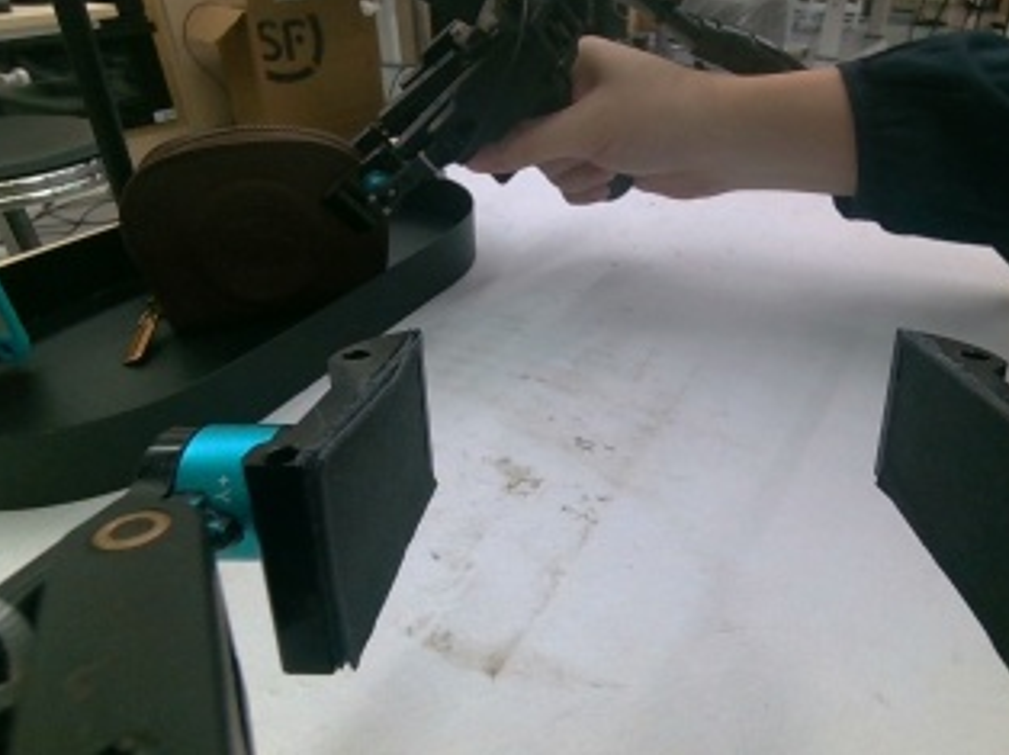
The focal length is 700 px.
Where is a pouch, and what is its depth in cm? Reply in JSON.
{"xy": [242, 248], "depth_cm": 31.4}
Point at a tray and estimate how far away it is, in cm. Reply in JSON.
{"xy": [33, 435], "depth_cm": 21.9}
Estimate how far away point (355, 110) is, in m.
2.547
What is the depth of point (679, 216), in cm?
47.8
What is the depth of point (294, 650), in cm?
7.5
